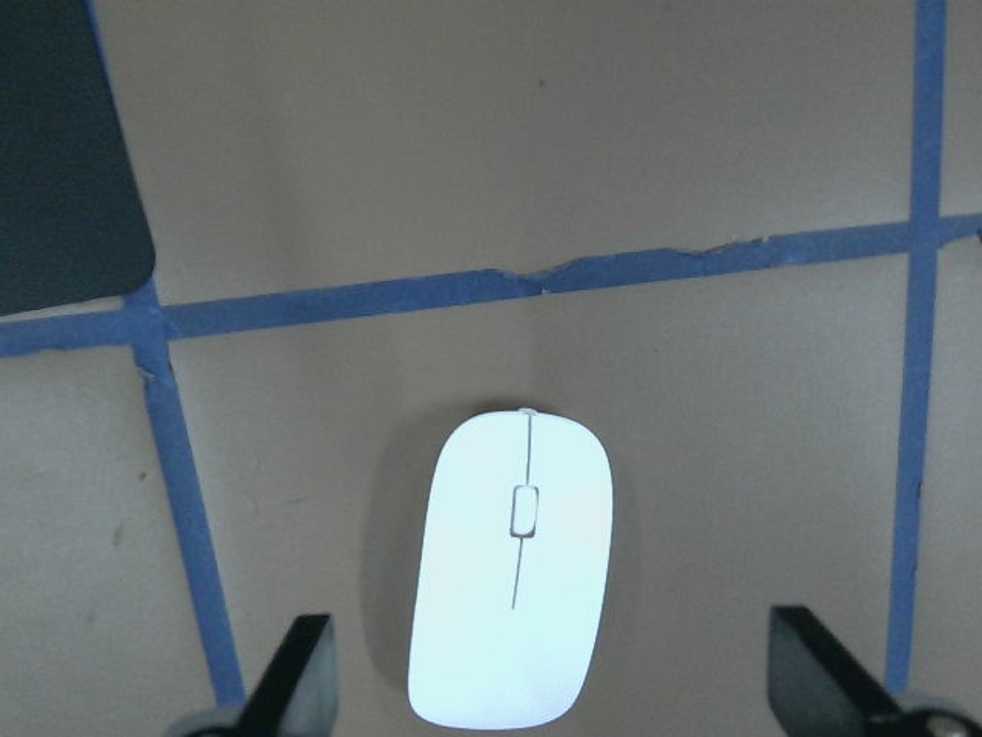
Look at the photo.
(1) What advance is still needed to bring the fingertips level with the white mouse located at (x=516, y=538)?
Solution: About 53 mm
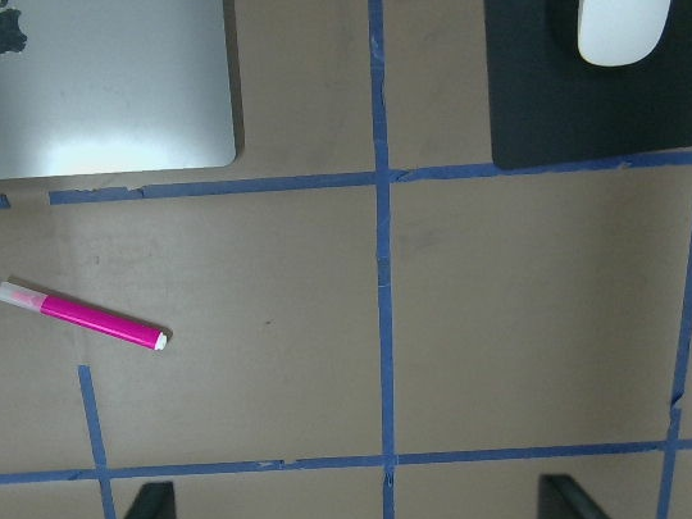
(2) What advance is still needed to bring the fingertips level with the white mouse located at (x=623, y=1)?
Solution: About 256 mm
